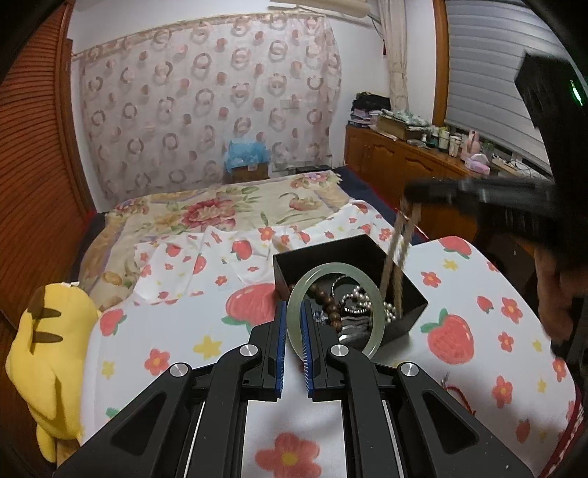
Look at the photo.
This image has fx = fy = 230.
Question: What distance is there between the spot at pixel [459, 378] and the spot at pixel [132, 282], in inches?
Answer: about 34.5 inches

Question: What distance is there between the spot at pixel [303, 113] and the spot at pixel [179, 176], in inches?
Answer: about 48.2 inches

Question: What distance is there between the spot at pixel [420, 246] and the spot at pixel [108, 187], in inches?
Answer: about 90.0 inches

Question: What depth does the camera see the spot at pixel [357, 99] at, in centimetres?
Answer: about 174.5 centimetres

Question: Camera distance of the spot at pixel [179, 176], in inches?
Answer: about 67.8 inches

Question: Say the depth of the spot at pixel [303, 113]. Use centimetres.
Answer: about 174.8 centimetres

